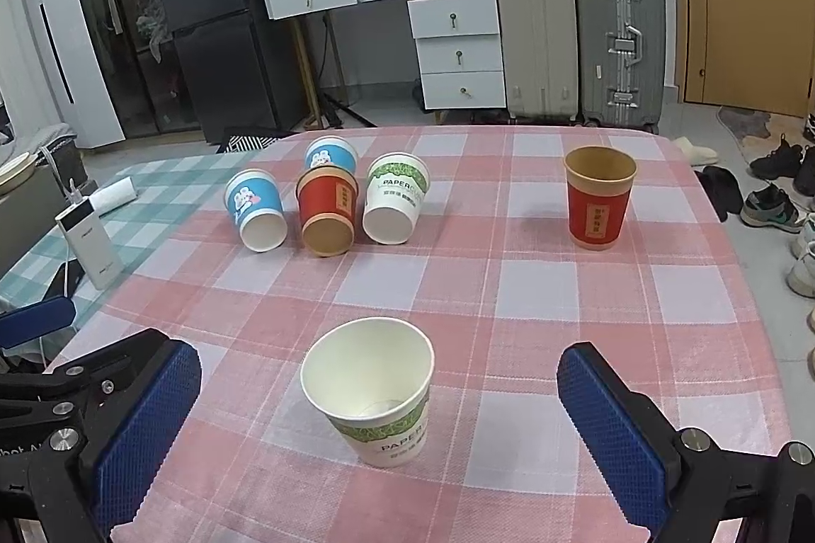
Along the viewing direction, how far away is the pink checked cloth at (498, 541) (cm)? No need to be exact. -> That's 20 cm.
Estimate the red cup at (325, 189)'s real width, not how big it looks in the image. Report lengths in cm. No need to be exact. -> 6 cm or so.
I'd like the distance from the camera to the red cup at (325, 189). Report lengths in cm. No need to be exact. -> Maybe 47 cm.
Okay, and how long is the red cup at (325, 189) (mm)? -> Maybe 104 mm.
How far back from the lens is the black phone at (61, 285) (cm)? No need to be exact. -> About 66 cm from the camera.
